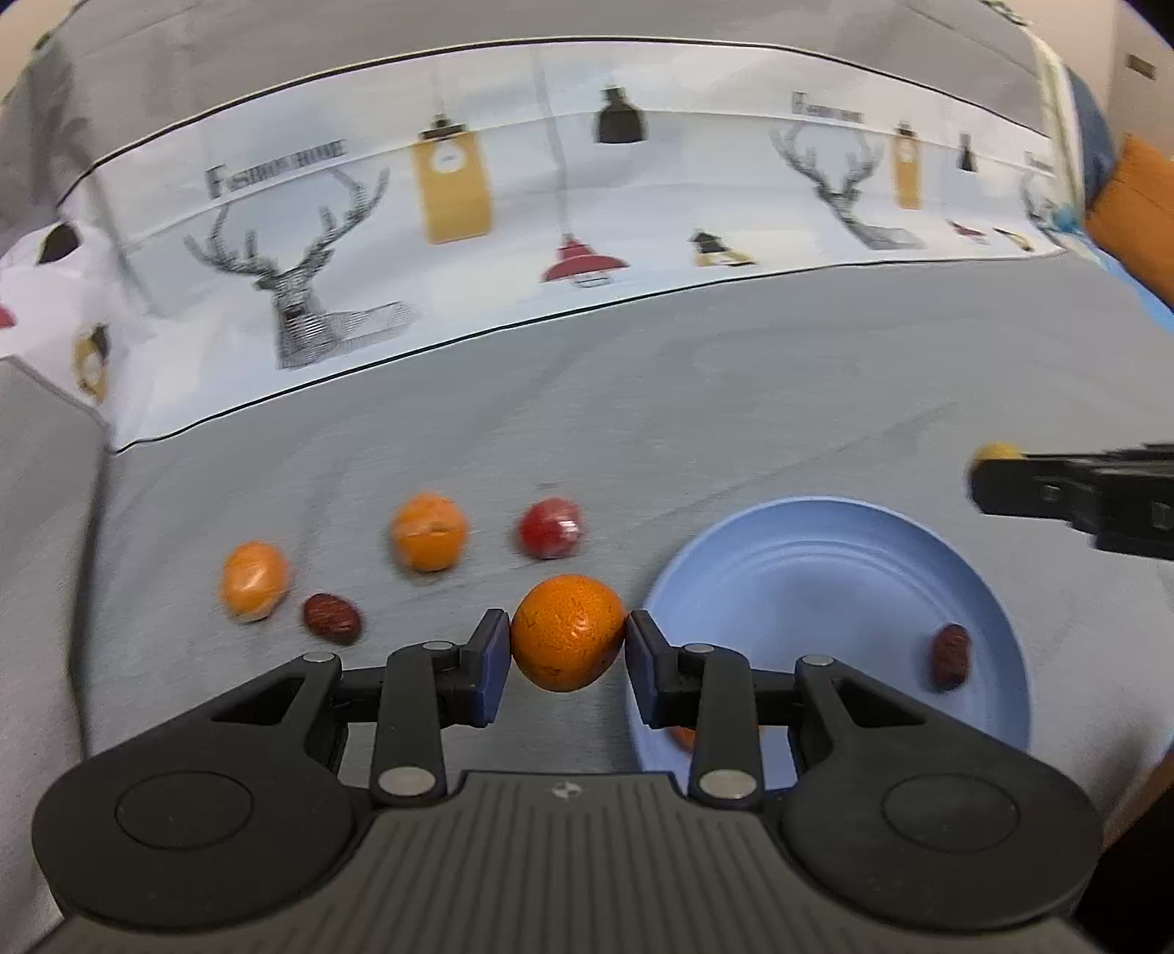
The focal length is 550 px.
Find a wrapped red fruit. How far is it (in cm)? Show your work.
Position in the image: (551, 527)
Edges: (516, 531), (581, 525)
Apparent size = sqrt((581 - 516)^2 + (531 - 525)^2) = 65 px
Physical size: about 3.3 cm
Depth = focal length * physical size / apparent size = 550 * 3.3 / 65 = 27.9 cm
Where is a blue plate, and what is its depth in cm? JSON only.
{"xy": [844, 543], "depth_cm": 25.8}
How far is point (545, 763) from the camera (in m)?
0.205
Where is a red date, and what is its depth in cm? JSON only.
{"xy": [951, 655], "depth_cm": 20.4}
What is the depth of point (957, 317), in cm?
43.1
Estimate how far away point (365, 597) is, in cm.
25.8
